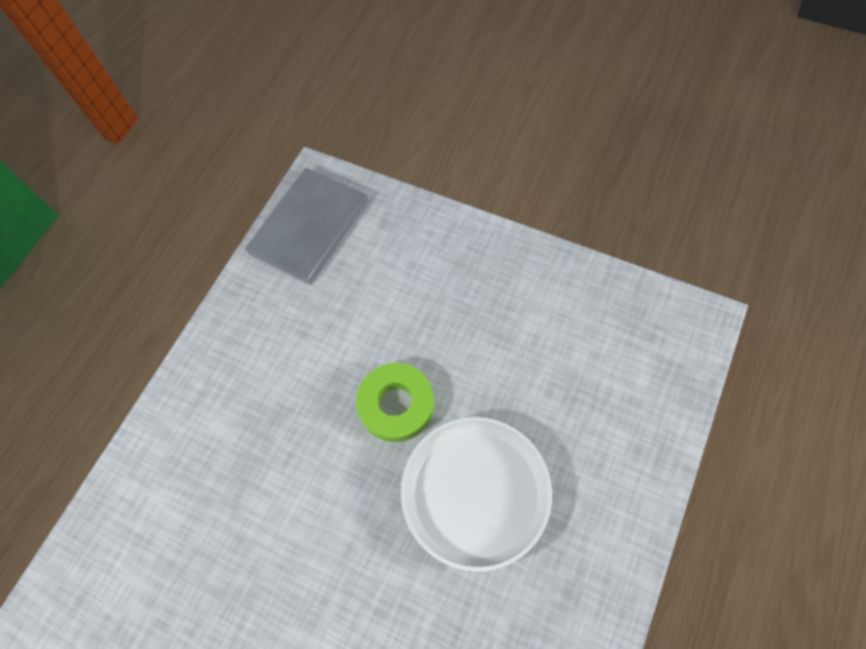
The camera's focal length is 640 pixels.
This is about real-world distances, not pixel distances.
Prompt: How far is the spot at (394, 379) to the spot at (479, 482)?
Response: Around 12cm

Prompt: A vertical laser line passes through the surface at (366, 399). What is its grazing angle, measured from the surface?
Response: Around 90°

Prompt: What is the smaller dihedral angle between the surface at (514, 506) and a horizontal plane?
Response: Around 0°

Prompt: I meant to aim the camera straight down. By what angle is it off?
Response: Around 24°

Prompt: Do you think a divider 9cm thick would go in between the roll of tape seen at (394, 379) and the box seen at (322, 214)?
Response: Yes

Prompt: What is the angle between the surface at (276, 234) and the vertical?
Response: Around 90°

